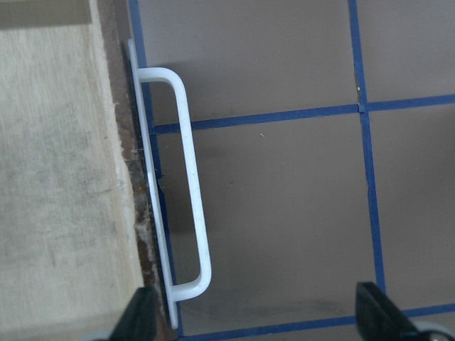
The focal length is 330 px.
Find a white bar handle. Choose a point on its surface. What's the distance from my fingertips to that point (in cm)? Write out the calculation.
Where the fingertips would meet: pixel (253, 290), depth ≈ 16.0 cm
White bar handle: pixel (183, 291), depth ≈ 23.8 cm
Ahead = object depth − fingertip depth = 23.8 − 16.0 = 7.8 cm
Right of the fingertips ≈ -4.4 cm
Down from the fingertips ≈ 2.9 cm
Total distance = √(ahead² + right² + down²) = √(7.8² + (-4.4)² + 2.9²) = 9.4 cm
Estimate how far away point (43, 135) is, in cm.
25.2
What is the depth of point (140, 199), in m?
0.209
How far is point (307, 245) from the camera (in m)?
0.374
